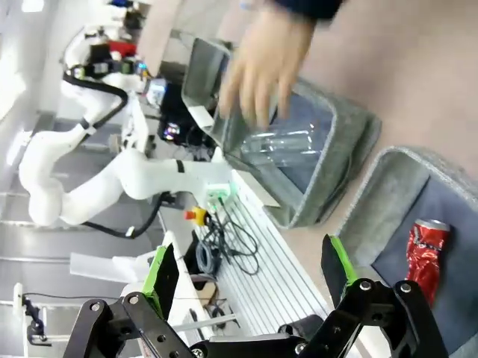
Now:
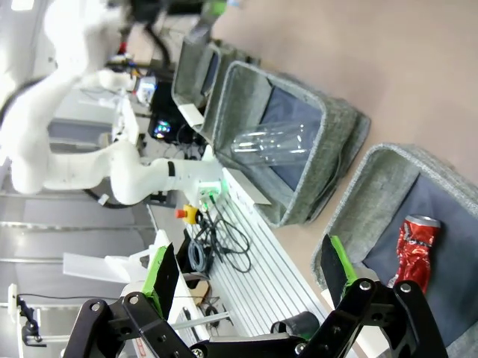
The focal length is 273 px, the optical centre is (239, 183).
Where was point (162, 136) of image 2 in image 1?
[171, 137]
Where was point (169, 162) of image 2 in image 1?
[179, 164]
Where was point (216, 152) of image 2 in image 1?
[225, 154]
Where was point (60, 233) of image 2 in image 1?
[67, 233]
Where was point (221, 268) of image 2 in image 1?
[229, 269]
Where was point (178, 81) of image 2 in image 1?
[188, 83]
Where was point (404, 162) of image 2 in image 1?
[415, 165]
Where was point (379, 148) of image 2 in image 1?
[390, 150]
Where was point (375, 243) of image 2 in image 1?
[384, 246]
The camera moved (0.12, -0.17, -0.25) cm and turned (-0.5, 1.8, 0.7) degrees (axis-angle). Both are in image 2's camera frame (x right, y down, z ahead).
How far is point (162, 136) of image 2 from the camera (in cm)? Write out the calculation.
In image 1: (171, 137)
Lens distortion: small
With the camera's turn undone = (171, 137) rotated by (0.5, -1.8, -0.7) degrees = (161, 135)
Parallax in x = 161 - 162 = -1 px, too small to triangulate
Estimated depth ≈ 248.1 cm
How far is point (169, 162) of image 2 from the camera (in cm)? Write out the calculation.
In image 1: (179, 164)
Lens distortion: small
With the camera's turn undone = (179, 164) rotated by (0.5, -1.8, -0.7) degrees = (170, 162)
Parallax in x = 170 - 169 = 1 px, too small to triangulate
Estimated depth ≈ 90.8 cm
